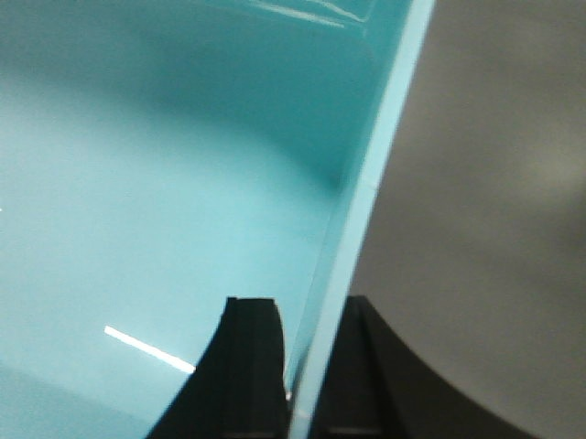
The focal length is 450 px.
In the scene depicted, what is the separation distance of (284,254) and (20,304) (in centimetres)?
11.7

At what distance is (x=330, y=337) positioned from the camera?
0.296ft

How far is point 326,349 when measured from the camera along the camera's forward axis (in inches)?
3.47

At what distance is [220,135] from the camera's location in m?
0.195

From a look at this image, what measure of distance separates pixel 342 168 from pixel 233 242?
0.059 m

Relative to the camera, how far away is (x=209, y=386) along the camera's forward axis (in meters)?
0.078

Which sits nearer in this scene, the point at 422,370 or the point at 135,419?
the point at 422,370

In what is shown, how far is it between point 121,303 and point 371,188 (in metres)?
0.140

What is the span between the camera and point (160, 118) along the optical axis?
19.8 centimetres

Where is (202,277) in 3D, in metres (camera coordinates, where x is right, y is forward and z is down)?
(-0.039, 0.198, 0.031)

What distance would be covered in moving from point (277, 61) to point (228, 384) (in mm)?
151

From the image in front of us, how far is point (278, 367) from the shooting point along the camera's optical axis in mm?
85

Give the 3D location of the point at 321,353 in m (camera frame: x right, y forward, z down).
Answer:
(0.006, 0.088, 0.029)

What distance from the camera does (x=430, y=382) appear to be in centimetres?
7.7

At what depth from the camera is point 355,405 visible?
0.251 feet

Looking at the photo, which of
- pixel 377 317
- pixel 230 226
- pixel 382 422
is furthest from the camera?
pixel 230 226

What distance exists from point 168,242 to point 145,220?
0.014 meters

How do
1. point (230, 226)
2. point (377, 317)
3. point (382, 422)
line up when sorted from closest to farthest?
point (382, 422) < point (377, 317) < point (230, 226)

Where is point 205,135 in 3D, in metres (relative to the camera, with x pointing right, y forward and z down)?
(-0.038, 0.196, -0.030)

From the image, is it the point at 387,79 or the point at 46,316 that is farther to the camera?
the point at 46,316

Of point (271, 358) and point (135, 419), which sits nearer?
point (271, 358)

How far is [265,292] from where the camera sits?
0.647 feet
